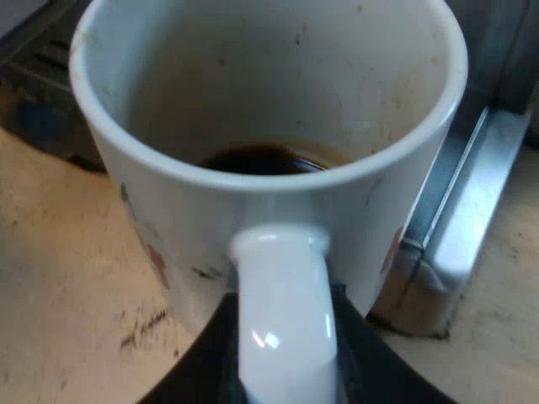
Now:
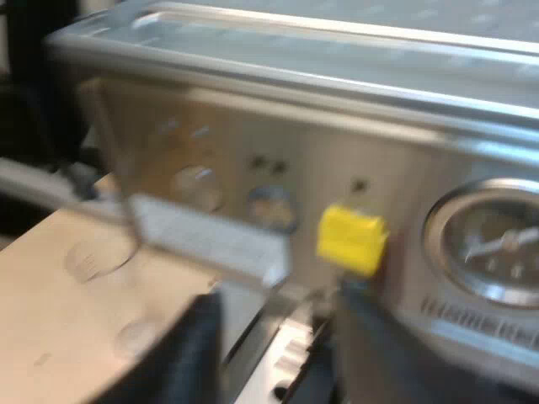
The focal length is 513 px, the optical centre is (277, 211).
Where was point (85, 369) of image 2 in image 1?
out of view
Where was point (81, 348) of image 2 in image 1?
out of view
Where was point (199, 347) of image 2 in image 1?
on the gripper
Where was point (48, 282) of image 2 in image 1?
out of view
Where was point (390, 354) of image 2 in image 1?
on the gripper
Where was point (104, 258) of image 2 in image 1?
out of view
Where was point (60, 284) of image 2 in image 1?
out of view
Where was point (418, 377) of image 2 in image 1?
on the gripper
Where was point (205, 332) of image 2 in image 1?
on the gripper
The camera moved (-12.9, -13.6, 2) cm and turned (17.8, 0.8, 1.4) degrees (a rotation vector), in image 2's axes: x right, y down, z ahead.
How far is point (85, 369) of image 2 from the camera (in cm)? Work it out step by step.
In image 1: out of view, so can't triangulate
Depth: about 46.0 cm
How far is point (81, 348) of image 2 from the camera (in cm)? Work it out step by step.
In image 1: out of view, so can't triangulate
Depth: about 47.9 cm
